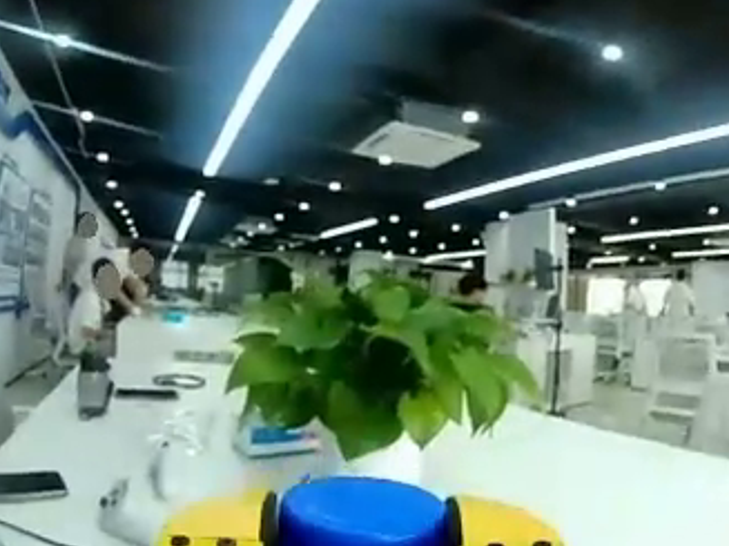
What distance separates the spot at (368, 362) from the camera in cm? 51 centimetres
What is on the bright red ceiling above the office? The ceiling is dark, not red, and it has long strip lights, small round lights and a square white vent unit on it.
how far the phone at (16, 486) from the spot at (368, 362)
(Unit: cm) 48 centimetres
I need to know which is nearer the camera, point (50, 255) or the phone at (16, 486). The phone at (16, 486)
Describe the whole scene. This is a large open office with white desks, chairs and a dark ceiling lit by strip lights and small round lights. A green leafy plant stands on the desk in the middle, with a phone and other small items to its left. A few people are gathered near the wall on the left, and others are in the background on the right.
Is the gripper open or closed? It can't be told from this view.
